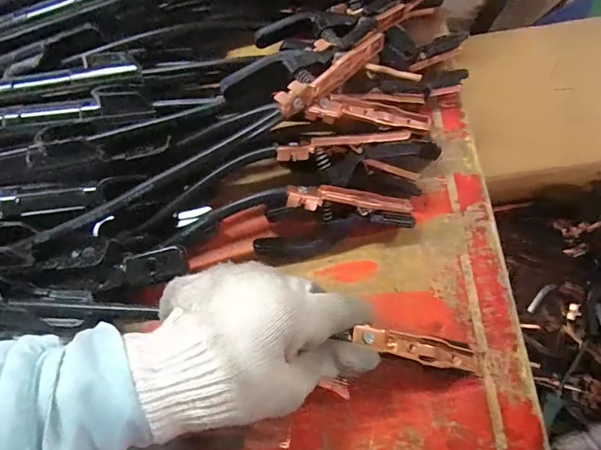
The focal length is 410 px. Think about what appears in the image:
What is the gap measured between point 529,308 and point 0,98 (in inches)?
25.23

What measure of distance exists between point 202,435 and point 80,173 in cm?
19.5

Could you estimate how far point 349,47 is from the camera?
28.7 cm

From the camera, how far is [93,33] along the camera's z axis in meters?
0.328

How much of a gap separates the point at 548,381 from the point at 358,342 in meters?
0.387

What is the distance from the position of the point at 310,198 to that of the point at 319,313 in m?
0.098

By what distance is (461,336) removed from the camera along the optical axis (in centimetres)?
29.9

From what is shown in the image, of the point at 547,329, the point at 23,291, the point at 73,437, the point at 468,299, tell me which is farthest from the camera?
the point at 547,329

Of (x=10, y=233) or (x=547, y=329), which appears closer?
(x=10, y=233)

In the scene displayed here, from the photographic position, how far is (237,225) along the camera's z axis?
13.06 inches

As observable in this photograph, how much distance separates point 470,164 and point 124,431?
309 mm

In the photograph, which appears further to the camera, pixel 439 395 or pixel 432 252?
pixel 432 252

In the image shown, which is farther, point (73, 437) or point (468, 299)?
point (468, 299)

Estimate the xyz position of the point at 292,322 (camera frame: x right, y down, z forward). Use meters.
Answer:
(-0.004, 0.048, 0.205)

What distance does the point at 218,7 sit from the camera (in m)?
0.368

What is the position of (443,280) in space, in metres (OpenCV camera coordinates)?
(0.108, 0.042, 0.312)

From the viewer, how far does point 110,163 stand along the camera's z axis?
287 mm

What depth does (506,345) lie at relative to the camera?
0.296 metres

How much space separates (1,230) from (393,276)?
27.3 centimetres

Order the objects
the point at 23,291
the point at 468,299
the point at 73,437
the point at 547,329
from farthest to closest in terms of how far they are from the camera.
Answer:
1. the point at 547,329
2. the point at 468,299
3. the point at 23,291
4. the point at 73,437

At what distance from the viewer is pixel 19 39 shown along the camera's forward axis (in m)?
0.329

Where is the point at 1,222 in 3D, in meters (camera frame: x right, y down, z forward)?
(-0.198, -0.002, 0.275)

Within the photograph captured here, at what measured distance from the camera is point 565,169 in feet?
1.583
